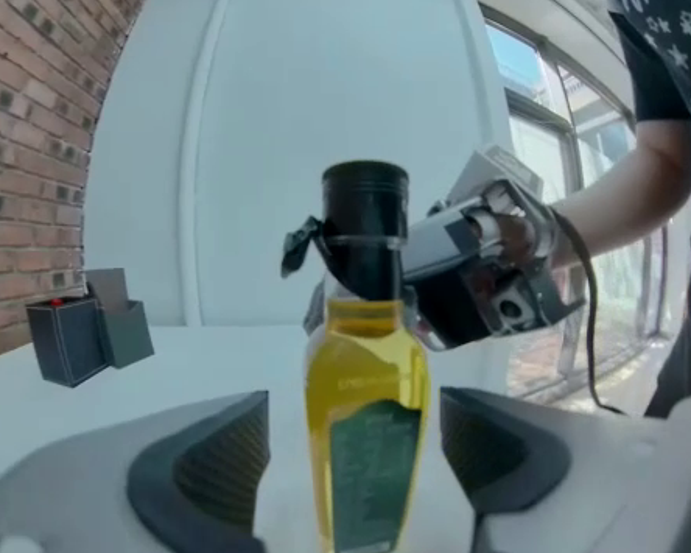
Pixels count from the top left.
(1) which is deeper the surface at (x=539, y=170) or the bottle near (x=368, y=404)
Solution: the surface at (x=539, y=170)
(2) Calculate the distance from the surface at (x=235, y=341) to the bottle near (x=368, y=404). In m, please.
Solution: 0.523m
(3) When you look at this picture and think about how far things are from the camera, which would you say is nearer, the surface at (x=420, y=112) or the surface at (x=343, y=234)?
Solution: the surface at (x=343, y=234)
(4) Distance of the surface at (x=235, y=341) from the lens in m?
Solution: 0.509m
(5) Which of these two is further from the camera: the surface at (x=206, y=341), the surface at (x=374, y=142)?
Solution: the surface at (x=374, y=142)
